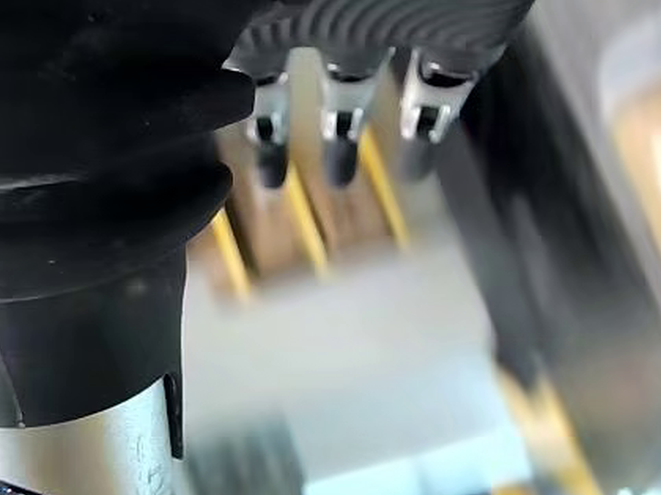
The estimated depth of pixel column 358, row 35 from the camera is 9.5 centimetres.
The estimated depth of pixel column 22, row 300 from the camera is 5.7 centimetres.
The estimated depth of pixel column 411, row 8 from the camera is 8.5 centimetres.
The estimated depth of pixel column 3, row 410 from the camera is 6.5 centimetres.
